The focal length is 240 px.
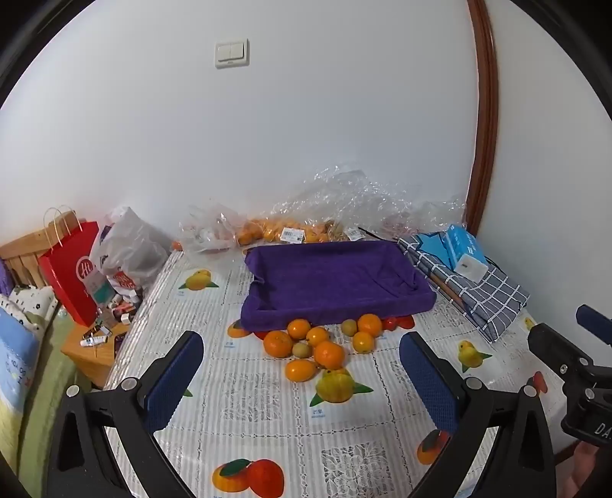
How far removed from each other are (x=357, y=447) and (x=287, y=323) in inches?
8.50

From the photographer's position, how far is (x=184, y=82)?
42.7 centimetres

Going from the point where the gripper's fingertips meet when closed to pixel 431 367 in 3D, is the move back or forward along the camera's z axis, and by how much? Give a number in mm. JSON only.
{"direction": "back", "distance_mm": 54}

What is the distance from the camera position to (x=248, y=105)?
0.499 m

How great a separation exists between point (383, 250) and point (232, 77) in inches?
23.41

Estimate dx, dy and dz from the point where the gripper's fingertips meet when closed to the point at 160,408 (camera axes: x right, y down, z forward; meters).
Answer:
(-0.051, 0.016, -0.069)

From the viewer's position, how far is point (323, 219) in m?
0.629

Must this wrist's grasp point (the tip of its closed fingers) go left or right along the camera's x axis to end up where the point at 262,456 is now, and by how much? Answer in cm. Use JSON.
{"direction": "left", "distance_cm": 4.6}

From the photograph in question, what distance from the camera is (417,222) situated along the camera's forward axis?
2.109 ft

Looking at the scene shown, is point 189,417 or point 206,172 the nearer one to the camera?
point 189,417

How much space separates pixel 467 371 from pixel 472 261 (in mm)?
266

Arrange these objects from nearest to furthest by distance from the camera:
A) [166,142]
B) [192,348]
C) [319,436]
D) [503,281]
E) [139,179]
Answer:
[192,348], [319,436], [503,281], [166,142], [139,179]

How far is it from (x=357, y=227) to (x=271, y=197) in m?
0.255

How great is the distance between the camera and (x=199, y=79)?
1.415 feet

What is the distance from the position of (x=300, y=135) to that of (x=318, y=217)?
23.0 cm

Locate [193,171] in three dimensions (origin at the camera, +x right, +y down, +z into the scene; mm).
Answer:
(-308, -267, 576)

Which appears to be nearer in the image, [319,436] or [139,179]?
[319,436]

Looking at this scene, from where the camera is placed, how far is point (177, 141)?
0.520 meters

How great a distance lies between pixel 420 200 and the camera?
0.674m

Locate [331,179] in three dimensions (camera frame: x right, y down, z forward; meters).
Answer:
(0.080, -0.239, 0.623)

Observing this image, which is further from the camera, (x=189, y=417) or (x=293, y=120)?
(x=293, y=120)

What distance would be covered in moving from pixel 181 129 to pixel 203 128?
0.212ft

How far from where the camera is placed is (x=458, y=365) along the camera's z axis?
11.64 inches

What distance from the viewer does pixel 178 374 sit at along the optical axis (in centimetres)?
7.9

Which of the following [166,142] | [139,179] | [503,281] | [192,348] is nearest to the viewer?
[192,348]

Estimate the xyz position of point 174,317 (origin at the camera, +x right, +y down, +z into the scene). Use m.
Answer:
(-0.235, 0.095, 0.380)

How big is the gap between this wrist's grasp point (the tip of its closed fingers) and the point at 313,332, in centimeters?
22.0
